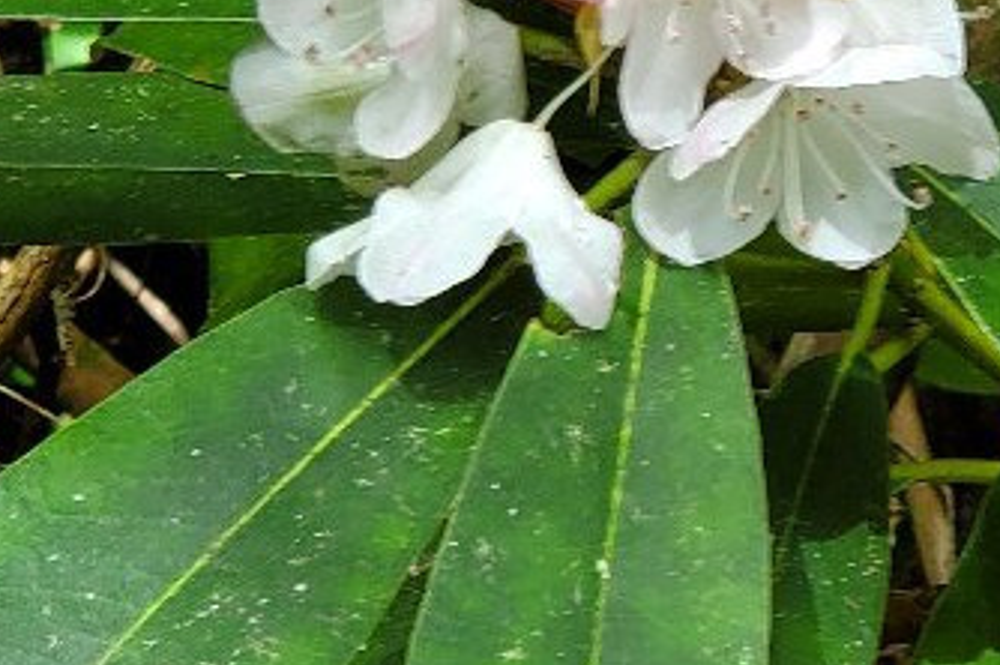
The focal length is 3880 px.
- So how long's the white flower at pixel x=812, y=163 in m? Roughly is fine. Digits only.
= 0.04
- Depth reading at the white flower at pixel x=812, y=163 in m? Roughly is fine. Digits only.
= 0.46
